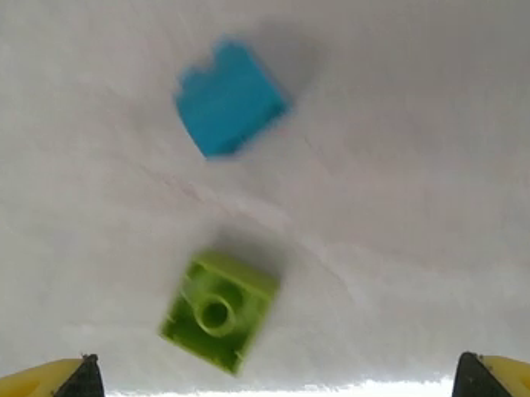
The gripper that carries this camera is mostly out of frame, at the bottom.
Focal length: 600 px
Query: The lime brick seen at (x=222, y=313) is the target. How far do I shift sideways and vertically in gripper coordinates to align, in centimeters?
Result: left: 1.8, then down: 6.9
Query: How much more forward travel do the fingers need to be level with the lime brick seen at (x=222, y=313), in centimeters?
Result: 9.9
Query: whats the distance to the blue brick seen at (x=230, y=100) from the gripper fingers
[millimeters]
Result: 118
